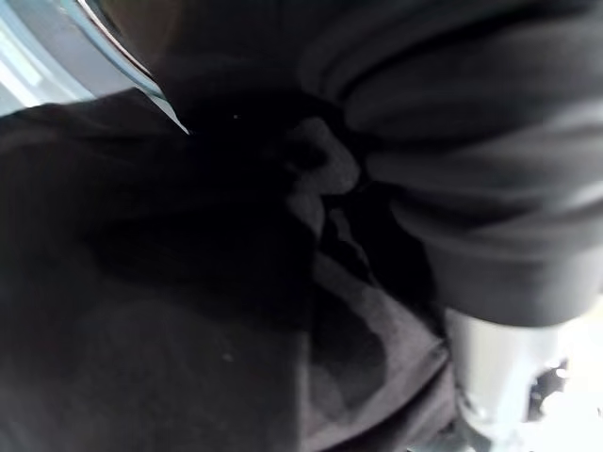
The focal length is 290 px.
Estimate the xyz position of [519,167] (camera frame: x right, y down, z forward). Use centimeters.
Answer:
(5.7, -2.1, 8.0)

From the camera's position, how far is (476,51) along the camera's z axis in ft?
0.23

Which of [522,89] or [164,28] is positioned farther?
[164,28]

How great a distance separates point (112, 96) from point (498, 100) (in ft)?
0.61

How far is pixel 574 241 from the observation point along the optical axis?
8.6 centimetres

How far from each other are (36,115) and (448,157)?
196 millimetres

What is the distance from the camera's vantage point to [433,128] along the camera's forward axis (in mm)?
88

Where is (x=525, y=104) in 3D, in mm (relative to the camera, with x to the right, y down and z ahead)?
(54, -35, 73)

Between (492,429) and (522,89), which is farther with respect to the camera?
(492,429)

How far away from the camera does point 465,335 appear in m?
0.12

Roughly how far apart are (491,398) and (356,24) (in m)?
0.18

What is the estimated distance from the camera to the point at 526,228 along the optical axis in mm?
87

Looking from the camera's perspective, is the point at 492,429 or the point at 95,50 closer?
the point at 492,429

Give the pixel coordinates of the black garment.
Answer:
[189, 312]

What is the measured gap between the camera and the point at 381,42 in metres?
0.08

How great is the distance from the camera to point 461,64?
74 mm

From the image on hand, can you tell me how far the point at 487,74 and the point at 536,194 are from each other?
35 mm

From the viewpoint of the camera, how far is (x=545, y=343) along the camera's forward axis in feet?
0.37
